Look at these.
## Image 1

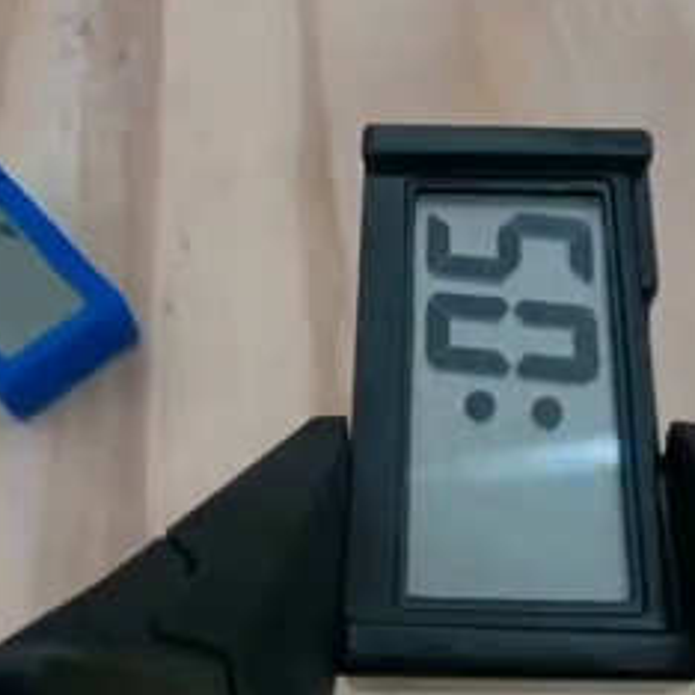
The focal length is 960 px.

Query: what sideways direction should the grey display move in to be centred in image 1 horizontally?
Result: Left
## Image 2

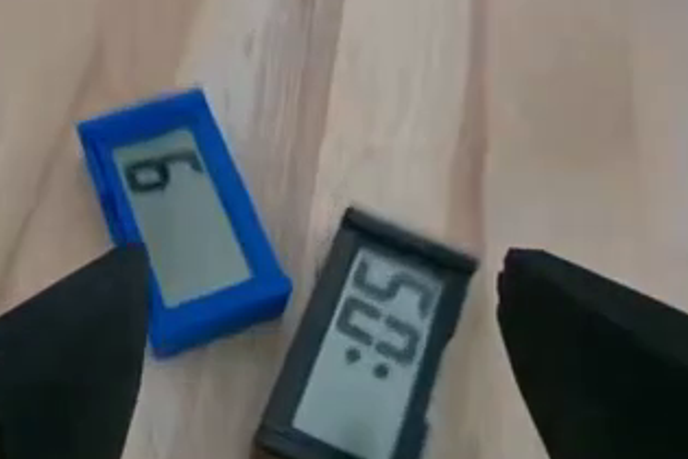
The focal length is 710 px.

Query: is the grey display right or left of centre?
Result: Left
